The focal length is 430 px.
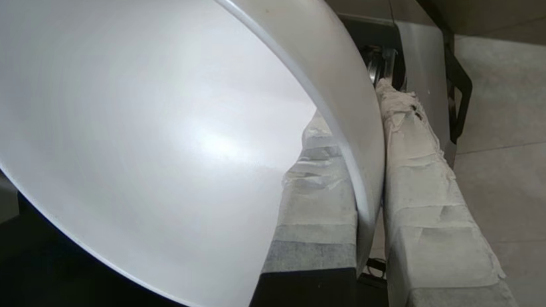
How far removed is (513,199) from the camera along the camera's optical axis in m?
1.126

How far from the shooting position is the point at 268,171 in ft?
0.645

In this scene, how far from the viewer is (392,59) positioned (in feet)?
2.928

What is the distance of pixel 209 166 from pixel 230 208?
0.071ft

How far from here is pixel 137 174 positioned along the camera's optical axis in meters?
0.200

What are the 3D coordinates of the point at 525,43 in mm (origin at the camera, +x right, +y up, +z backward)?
(590, 257, -911)

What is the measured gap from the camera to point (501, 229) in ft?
3.890

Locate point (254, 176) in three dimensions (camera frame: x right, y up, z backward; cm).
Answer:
(-0.8, -1.0, -19.8)

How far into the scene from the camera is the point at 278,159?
0.640 feet

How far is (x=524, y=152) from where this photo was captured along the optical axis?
1049mm

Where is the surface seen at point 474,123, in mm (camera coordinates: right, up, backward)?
(535, 79, -1070)

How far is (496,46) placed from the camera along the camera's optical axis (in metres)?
0.943

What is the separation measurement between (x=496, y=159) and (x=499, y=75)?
9.57 inches

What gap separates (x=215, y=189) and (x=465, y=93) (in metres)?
0.804

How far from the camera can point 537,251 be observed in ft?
3.824
